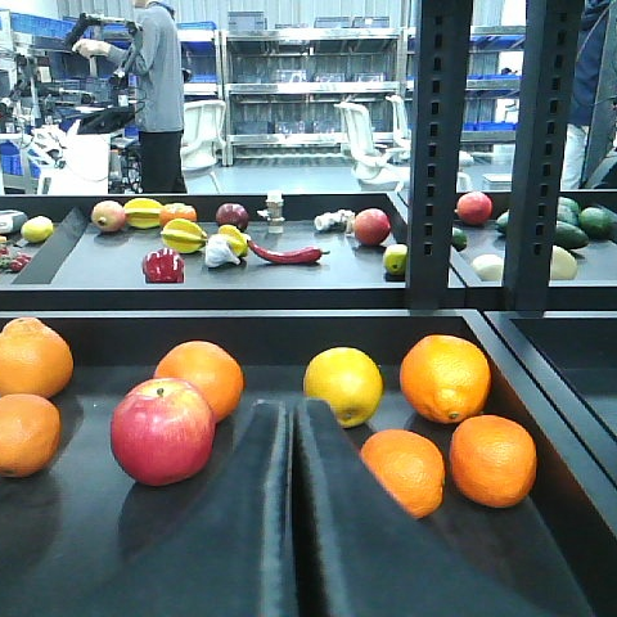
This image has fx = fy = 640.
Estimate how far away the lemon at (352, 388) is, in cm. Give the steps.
Real size ≈ 8.4 cm
Edges: (314, 356), (377, 409)
Size in the image = √((377 - 314)² + (409 - 356)²) = 82 px
Distance from the camera = focal length × real size / size in the image = 640 × 8.4 / 82 = 65.6 cm
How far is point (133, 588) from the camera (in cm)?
6.3
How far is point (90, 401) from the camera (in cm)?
74.3
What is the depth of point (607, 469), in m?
0.502
